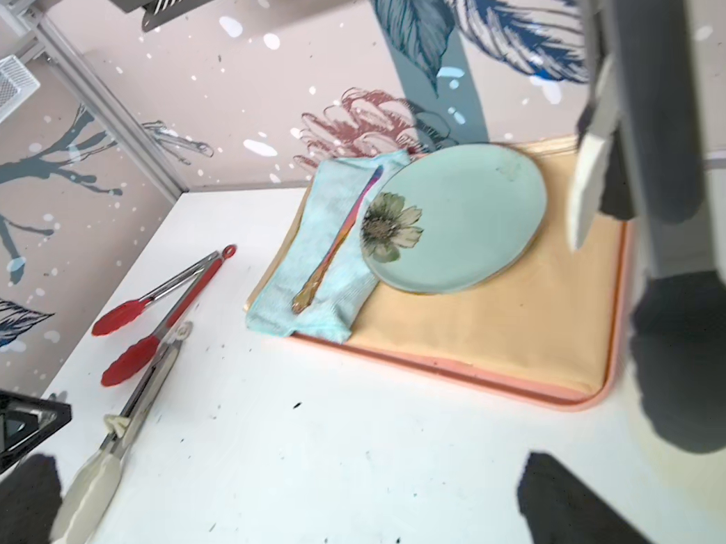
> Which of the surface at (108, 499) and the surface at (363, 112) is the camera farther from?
Looks like the surface at (363, 112).
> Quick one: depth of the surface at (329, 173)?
Depth: 0.653 metres.
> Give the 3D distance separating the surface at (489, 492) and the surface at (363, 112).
~0.432 metres
